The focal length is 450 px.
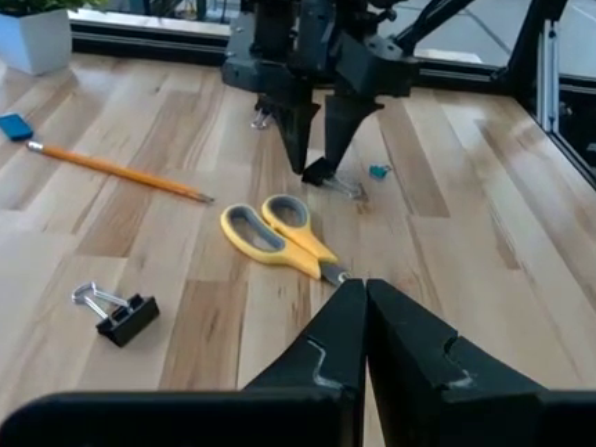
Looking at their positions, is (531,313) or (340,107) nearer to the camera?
(531,313)

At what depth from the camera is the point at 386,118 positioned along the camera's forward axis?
54.5cm

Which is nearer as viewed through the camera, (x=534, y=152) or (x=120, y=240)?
(x=120, y=240)

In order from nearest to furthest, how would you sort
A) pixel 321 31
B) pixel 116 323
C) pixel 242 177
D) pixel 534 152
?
pixel 116 323
pixel 321 31
pixel 242 177
pixel 534 152

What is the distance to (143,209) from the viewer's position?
37.4 centimetres

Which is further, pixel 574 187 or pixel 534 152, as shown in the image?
pixel 534 152

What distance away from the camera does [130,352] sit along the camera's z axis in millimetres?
272

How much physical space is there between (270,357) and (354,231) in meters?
0.139

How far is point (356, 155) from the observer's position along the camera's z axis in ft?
1.543

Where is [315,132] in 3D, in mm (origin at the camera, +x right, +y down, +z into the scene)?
(21, -102, 502)

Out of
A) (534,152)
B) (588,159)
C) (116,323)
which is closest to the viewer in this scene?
(116,323)

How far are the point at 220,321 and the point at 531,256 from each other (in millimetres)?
262

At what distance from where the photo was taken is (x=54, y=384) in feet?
0.832

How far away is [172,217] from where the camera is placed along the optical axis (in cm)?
36.9

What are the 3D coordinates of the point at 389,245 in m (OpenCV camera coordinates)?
(0.075, 0.018, 0.364)

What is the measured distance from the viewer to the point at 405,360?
2.84 inches

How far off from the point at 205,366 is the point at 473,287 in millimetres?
203

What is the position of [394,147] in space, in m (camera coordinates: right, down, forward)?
(0.108, -0.084, 0.491)

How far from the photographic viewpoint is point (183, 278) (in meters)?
0.320

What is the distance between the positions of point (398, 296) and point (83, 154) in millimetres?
409

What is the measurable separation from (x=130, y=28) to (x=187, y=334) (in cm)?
52.8

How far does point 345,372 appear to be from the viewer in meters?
0.061

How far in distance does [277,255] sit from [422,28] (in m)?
0.418
